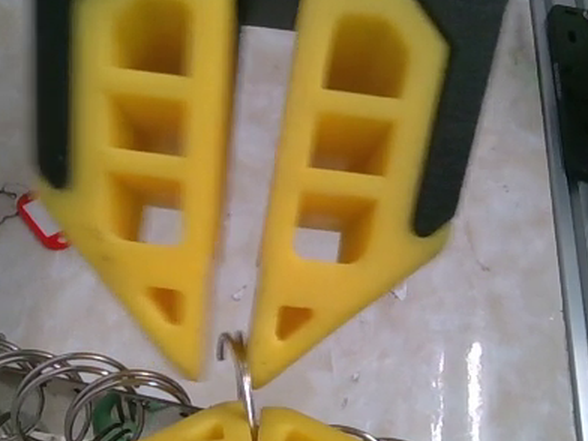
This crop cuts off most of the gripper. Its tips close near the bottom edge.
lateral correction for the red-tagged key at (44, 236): left
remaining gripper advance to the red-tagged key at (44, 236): 24.8 cm
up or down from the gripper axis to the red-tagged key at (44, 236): down
